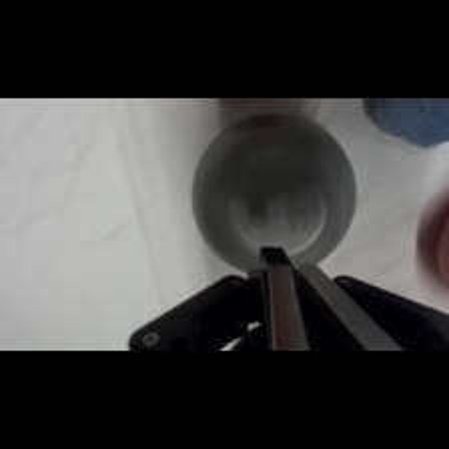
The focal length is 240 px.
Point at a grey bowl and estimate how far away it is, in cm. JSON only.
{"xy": [283, 181], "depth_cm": 20.2}
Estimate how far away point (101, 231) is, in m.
0.29
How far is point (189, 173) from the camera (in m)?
0.27
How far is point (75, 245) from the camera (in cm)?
30.2
